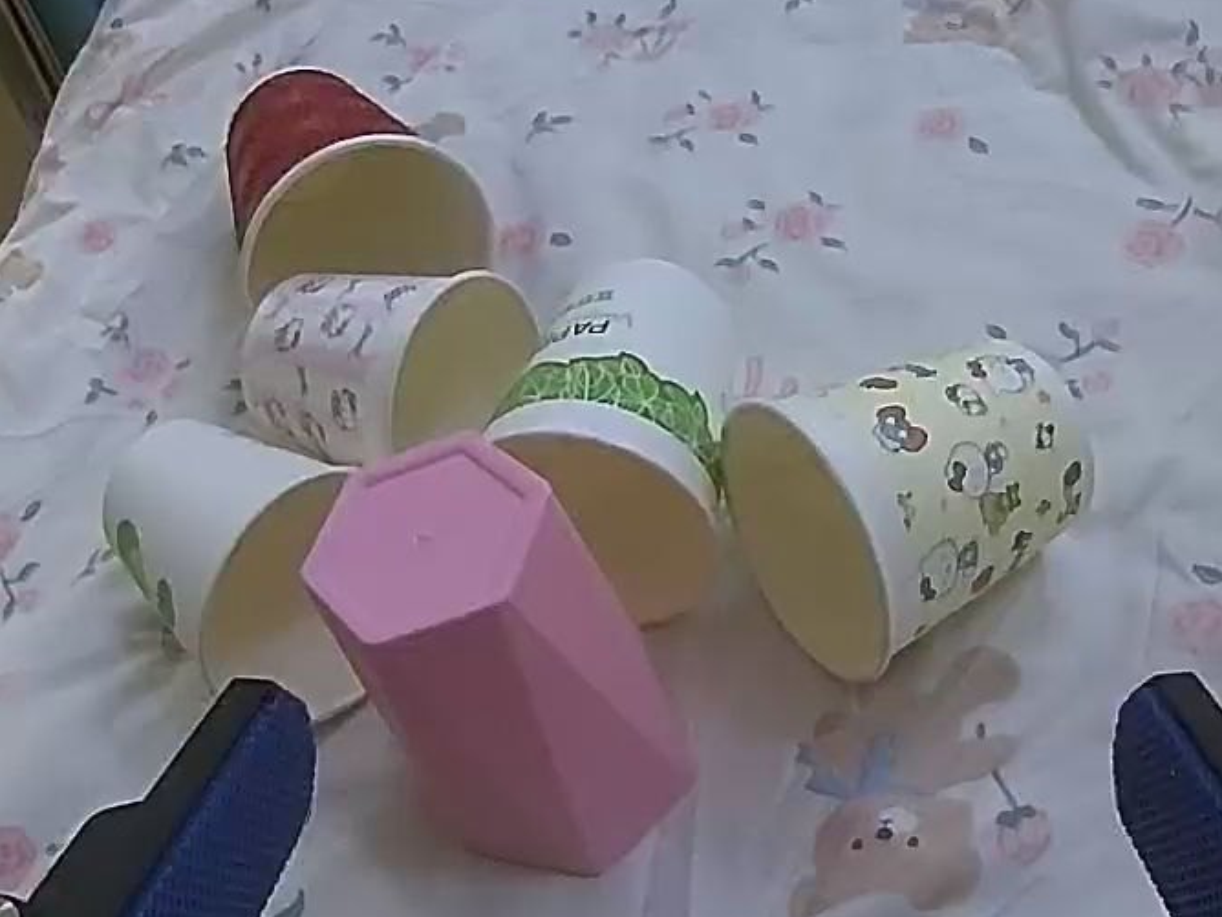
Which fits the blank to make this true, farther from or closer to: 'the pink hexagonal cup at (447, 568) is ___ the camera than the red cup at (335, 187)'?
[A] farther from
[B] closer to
B
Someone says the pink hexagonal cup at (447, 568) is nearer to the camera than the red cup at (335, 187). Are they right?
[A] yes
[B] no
A
